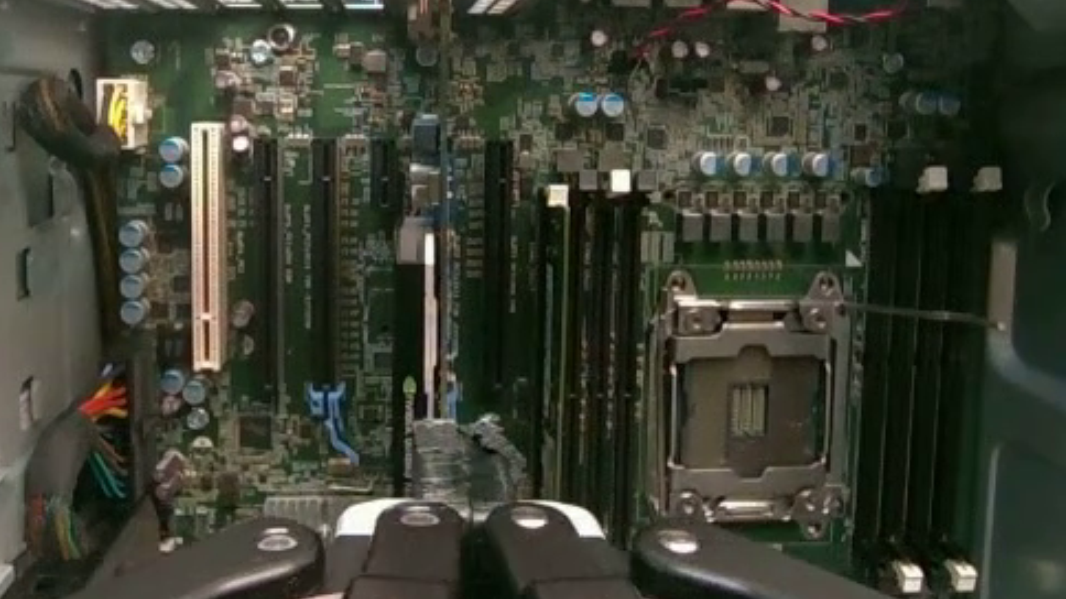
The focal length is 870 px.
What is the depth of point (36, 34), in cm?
25.6
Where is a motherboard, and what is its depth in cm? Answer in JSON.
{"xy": [564, 227], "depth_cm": 28.1}
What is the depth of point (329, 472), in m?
0.317
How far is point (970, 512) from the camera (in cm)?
32.5
